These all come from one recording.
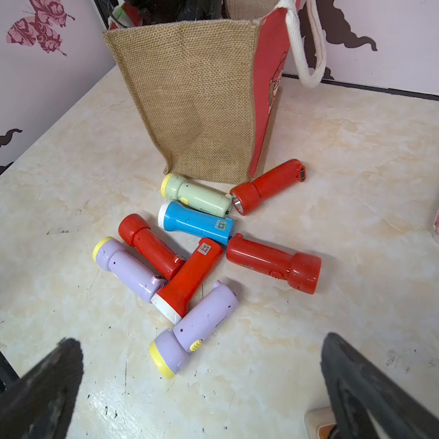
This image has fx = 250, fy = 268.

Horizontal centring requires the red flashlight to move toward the left.
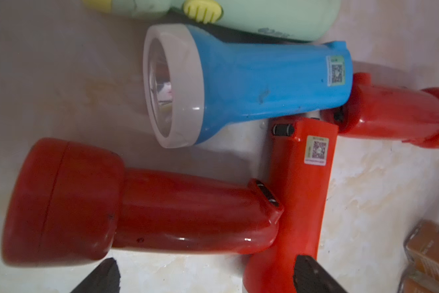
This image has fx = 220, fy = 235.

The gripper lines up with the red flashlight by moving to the left.
